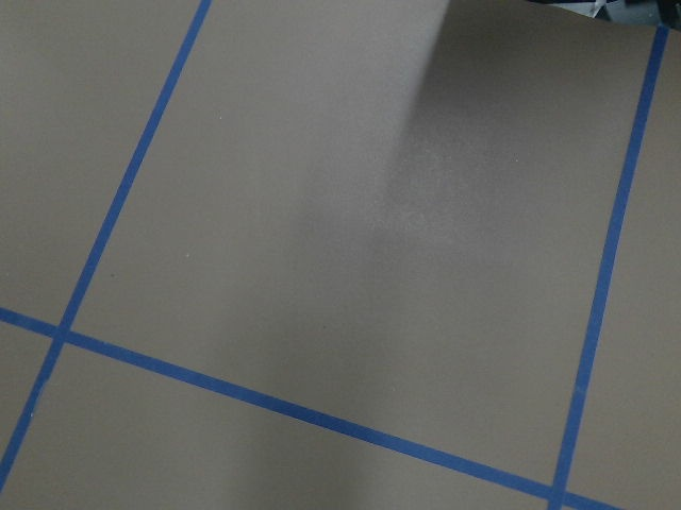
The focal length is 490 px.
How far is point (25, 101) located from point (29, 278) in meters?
0.163

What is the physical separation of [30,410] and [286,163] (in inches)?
11.18

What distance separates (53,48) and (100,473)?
373 millimetres

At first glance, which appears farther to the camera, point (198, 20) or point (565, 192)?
point (198, 20)

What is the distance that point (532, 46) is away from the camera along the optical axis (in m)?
0.436

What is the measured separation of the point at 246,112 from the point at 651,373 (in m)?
0.392

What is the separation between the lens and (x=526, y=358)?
1.250ft

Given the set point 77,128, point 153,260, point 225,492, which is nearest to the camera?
point 225,492

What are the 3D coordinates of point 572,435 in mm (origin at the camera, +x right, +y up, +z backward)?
(175, -137, -369)

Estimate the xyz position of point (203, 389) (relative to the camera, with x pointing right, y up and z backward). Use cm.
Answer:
(-10.7, -10.6, -38.3)

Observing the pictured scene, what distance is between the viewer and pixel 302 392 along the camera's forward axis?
14.99 inches

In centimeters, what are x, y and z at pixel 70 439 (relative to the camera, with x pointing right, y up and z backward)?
(-20.9, -14.4, -37.8)

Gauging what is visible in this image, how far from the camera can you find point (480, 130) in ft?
1.381

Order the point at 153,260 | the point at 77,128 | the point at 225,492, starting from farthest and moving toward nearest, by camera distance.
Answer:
the point at 77,128 > the point at 153,260 > the point at 225,492

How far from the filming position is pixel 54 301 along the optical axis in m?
0.401

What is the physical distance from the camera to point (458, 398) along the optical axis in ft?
1.235

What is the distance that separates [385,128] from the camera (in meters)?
0.424

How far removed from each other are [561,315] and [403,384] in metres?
0.136

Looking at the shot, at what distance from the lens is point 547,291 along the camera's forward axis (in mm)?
391

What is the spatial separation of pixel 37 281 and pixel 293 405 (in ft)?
0.771

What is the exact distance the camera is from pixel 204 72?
43.9 centimetres

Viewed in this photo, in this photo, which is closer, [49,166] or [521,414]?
[521,414]
